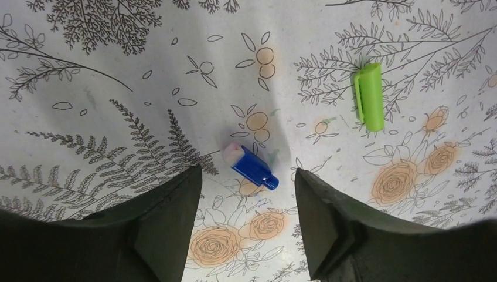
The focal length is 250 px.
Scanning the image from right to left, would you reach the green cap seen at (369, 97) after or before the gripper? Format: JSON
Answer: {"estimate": "before"}
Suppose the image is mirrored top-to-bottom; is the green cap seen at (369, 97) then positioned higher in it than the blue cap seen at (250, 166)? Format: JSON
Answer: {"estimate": "no"}
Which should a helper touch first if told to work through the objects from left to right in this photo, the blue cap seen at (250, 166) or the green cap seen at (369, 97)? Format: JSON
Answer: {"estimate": "the blue cap"}
